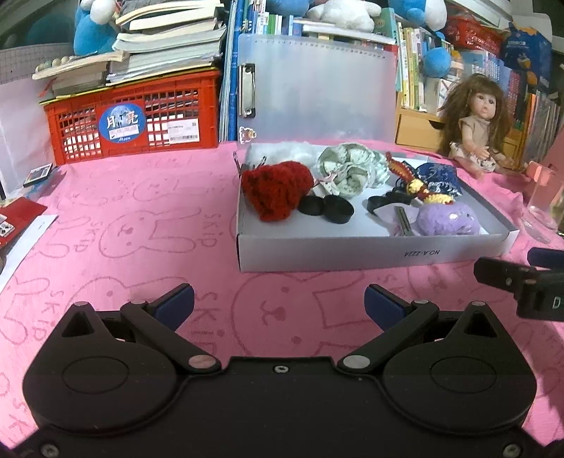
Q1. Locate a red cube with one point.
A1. Not visible

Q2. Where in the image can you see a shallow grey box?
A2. (353, 252)

